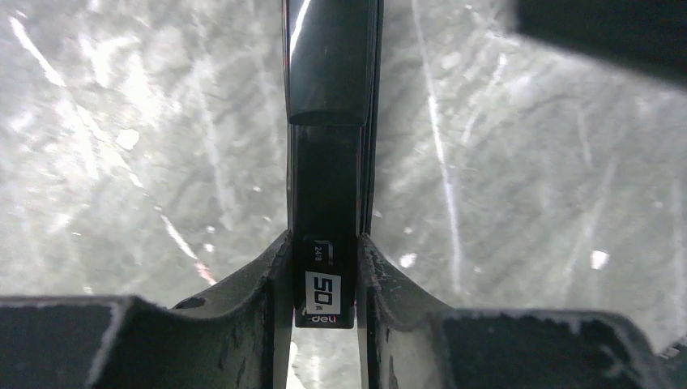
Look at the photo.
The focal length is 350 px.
I want to know how far the long black desk stapler at column 324, row 161 is from the camera. In centimetres, please. Roughly is fine. Say it as you would aloud. -> eleven centimetres
In the actual world, the long black desk stapler at column 324, row 161 is how far from the spot at column 595, row 177 in centimetres? Roughly is fine. Say it as you would aloud. -> fifteen centimetres
i need the depth for the spot at column 297, row 254
In centimetres, please. Roughly is fine. Say it as you would aloud. -> twelve centimetres
What's the distance from my viewpoint to the spot at column 595, row 177 in centimetres? Roughly is fine. Say it as you would aloud. -> eighteen centimetres
Find the depth of the spot at column 595, row 106. In centimetres, please. Roughly is fine. Say it as you would aloud. -> seventeen centimetres
How far is the spot at column 322, row 296 from where the picture was taken in centimetres? Roughly is fine. Say it as you would aloud. -> twelve centimetres
Who is nearer to the camera, the spot at column 322, row 320 or the spot at column 206, row 135? -> the spot at column 322, row 320
Say the depth of the spot at column 645, row 176. In centimetres, please. Roughly is fine. Say it as you would aloud. -> eighteen centimetres
